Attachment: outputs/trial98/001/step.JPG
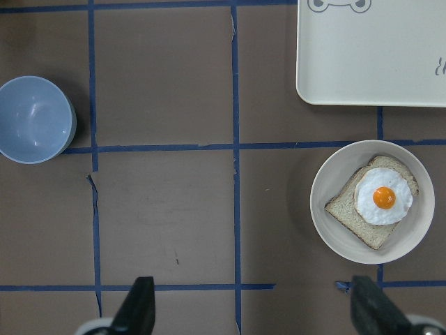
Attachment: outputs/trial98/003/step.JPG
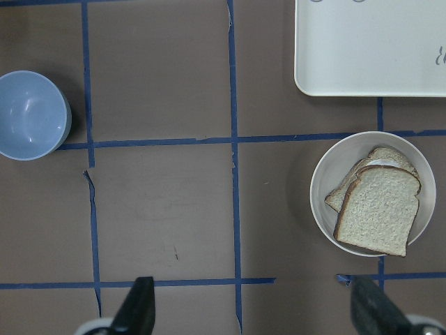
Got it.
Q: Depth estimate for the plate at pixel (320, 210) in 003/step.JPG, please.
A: 527 millimeters
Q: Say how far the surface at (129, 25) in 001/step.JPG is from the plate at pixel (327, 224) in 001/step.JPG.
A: 465 millimeters
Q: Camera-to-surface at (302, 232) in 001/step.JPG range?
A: 544 millimeters
